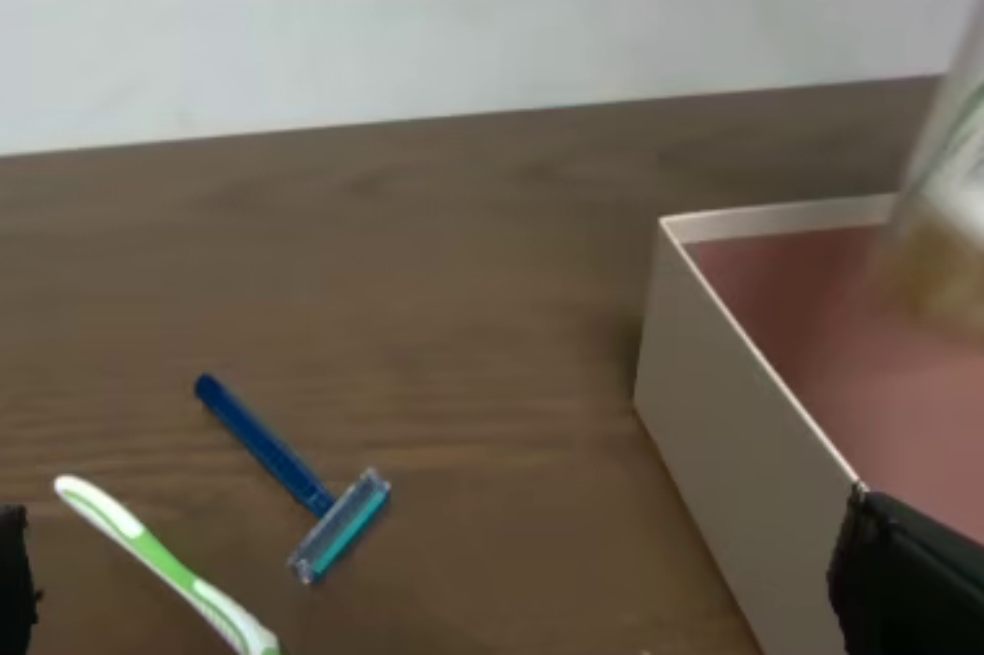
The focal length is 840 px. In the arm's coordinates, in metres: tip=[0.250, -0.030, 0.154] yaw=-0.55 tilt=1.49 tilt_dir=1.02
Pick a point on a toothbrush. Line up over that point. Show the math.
Toothbrush: pixel (249, 640)
Where the gripper would land: below the picture
Offset right in the picture ≈ -0.051 m
Offset up in the picture ≈ 0.094 m
Picture right, in the arm's axes = (cos(yaw), sin(yaw)) = (cos(-0.55), sin(-0.55)) = (0.853, -0.523)
Picture up, in the arm's axes = (-sin(yaw), cos(yaw)) = (0.523, 0.853)
Move = offset right · picture right + offset up · picture up = -0.051 · (0.853, -0.523) + 0.094 · (0.523, 0.853) = (0.006, 0.107) m
Target = tip + move = (0.250, -0.030) + (0.006, 0.107) = (0.256, 0.077) m
Distance to move = √(0.006² + 0.107²) = 0.107 m
Lined up to begin with (within 0.02 m)? 0.107 ≥ 0.02, so no
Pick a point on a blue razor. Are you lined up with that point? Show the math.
Blue razor: pixel (343, 513)
Where the gripper would land: below the picture
Offset right in the picture ≈ -0.026 m
Offset up in the picture ≈ 0.146 m
Picture right, in the arm's axes = (cos(yaw), sin(yaw)) = (cos(-0.55), sin(-0.55)) = (0.853, -0.523)
Picture up, in the arm's axes = (-sin(yaw), cos(yaw)) = (0.523, 0.853)
Move = offset right · picture right + offset up · picture up = -0.026 · (0.853, -0.523) + 0.146 · (0.523, 0.853) = (0.054, 0.138) m
Target = tip + move = (0.250, -0.030) + (0.054, 0.138) = (0.304, 0.108) m
Distance to move = √(0.054² + 0.138²) = 0.148 m
Lined up (within 0.02 m)? 0.148 ≥ 0.02, so no
